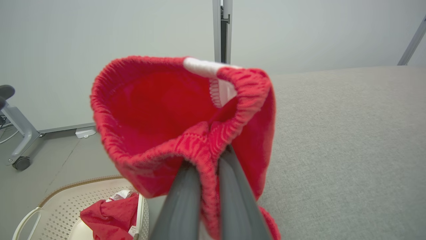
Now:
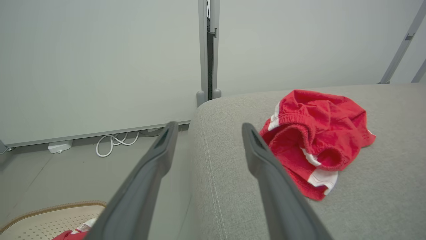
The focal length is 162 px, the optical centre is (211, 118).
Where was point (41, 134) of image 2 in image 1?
[69, 121]
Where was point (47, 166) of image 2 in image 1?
[76, 149]
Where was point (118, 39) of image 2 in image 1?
[137, 29]
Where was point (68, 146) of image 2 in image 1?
[93, 132]
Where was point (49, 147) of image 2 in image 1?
[76, 132]
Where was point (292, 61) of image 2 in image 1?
[305, 46]
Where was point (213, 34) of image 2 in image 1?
[227, 21]
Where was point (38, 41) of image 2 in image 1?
[65, 33]
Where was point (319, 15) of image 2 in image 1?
out of view
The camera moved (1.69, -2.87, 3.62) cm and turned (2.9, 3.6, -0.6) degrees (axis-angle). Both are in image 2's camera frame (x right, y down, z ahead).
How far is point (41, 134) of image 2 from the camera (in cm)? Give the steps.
In image 1: (69, 121)
Lens distortion: too large to triangulate
Estimated depth: about 69.7 cm
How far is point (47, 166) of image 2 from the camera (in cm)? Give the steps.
In image 1: (76, 149)
Lens distortion: too large to triangulate
Estimated depth: about 68.5 cm
